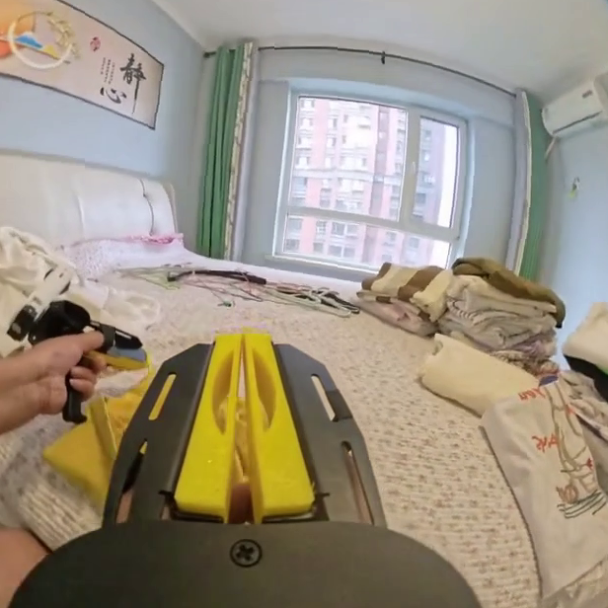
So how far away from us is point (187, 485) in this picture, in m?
0.053 metres.

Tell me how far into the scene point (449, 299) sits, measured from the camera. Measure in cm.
97.0 centimetres.

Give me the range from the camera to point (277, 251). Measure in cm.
297.7 centimetres.

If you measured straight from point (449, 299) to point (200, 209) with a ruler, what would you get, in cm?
246.2 centimetres.

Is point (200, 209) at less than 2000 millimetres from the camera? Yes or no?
No.

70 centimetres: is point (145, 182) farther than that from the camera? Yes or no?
Yes.

